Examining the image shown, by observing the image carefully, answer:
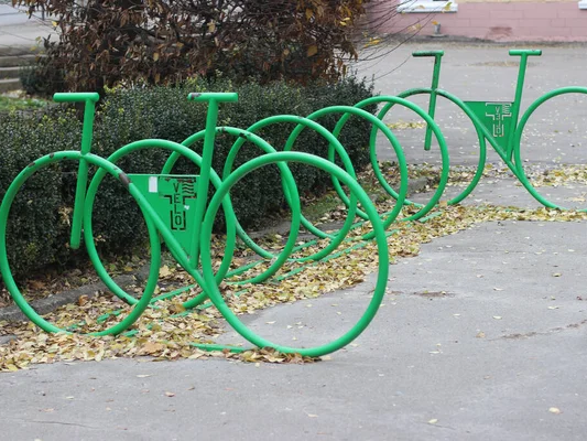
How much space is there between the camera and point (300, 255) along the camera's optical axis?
10.2 meters

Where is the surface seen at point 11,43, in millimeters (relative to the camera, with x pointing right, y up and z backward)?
(-5233, 3281, -27183)

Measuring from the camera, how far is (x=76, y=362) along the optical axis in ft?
22.5

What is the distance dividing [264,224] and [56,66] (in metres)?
3.96

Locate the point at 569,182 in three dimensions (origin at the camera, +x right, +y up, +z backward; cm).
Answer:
(259, 36, -1370)

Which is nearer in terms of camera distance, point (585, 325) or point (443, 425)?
point (443, 425)

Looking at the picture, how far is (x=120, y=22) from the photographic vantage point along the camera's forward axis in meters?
13.2

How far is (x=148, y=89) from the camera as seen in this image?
1110 centimetres

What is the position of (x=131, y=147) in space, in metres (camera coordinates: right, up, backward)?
(-0.88, 0.40, -8.00)

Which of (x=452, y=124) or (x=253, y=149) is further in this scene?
(x=452, y=124)

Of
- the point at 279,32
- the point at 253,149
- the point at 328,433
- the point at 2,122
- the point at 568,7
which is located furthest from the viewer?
the point at 568,7

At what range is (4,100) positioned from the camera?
67.3ft

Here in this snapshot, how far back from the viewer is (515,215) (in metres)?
11.7

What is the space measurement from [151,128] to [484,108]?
348 cm

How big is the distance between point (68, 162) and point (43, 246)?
64 cm

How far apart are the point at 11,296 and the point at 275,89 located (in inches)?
178

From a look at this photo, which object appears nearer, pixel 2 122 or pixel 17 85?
pixel 2 122

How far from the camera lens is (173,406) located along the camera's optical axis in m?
5.90

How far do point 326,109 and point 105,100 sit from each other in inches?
72.3

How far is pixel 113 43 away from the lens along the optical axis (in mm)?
13743

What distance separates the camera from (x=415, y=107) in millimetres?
10996

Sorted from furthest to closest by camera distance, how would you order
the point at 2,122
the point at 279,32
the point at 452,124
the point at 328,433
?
1. the point at 452,124
2. the point at 279,32
3. the point at 2,122
4. the point at 328,433

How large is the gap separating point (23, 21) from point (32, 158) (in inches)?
1093
